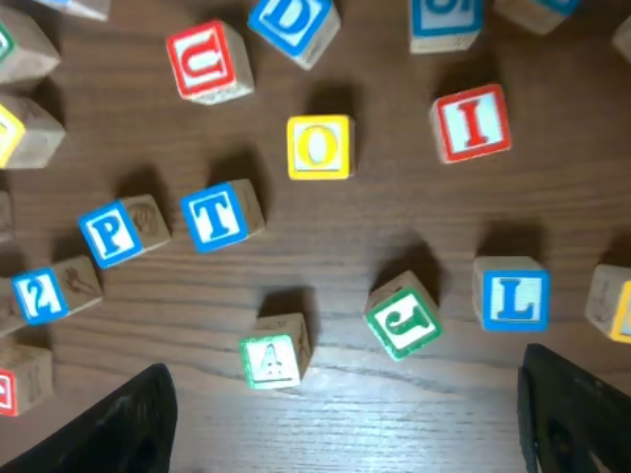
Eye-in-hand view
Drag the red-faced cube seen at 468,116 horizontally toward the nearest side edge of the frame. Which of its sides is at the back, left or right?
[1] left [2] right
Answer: [1] left
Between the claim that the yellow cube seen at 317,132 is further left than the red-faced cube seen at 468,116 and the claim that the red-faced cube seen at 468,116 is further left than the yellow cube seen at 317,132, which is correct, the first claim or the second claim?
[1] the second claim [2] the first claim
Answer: [2] the first claim
